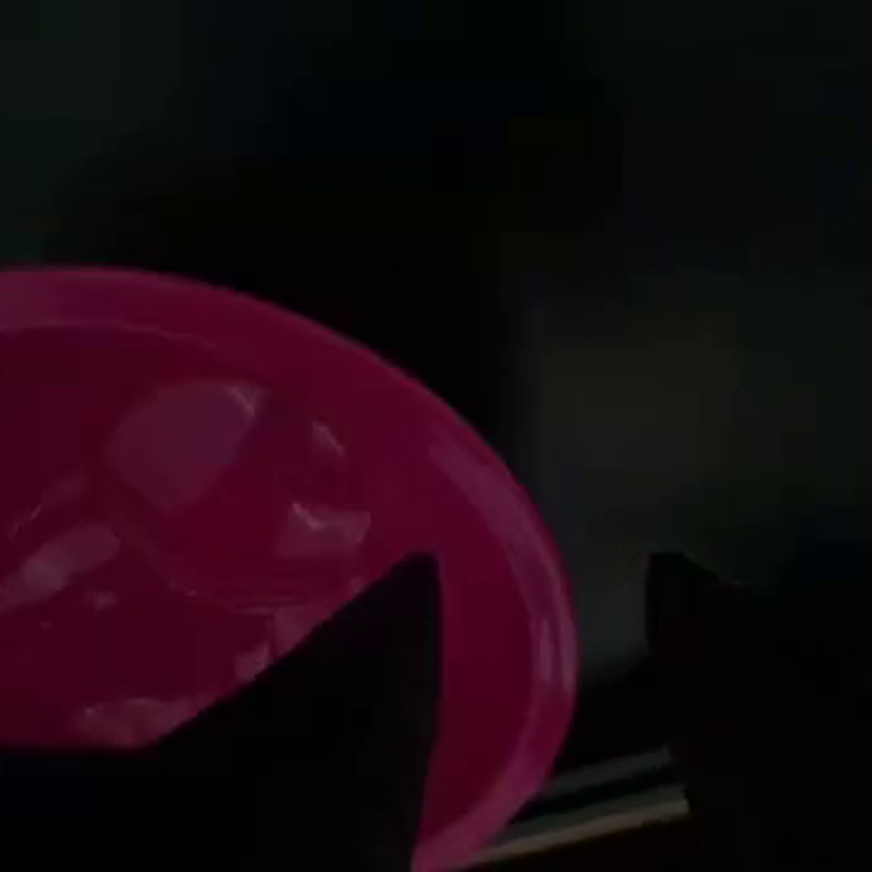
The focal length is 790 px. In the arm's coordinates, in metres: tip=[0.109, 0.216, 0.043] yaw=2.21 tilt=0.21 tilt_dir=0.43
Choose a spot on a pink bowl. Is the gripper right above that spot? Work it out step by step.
Pink bowl: at (132, 512)
Where the gripper would land: (545, 559)
Gap right in the image ≈ -0.074 m
Gap up in the image ≈ -0.016 m (as if seen from straight overhead; perspective puts the point's pixel above the landing spot)
Image right, in the arm's axes = (cos(yaw), sin(yaw)) = (cos(2.21), sin(2.21)) = (-0.597, 0.803)
Image up, in the arm's axes = (-sin(yaw), cos(yaw)) = (-0.803, -0.597)
Move = gap right × image right + gap up × image up = -0.074 × (-0.597, 0.803) + (-0.016) × (-0.803, -0.597) = (0.057, -0.050) m
Target = tip + move = (0.109, 0.216) + (0.057, -0.050) = (0.166, 0.166) m
Distance to move = √(0.057² + (-0.050)²) = 0.076 m
Lined up (within 0.02 m)? 0.076 ≥ 0.02, so no
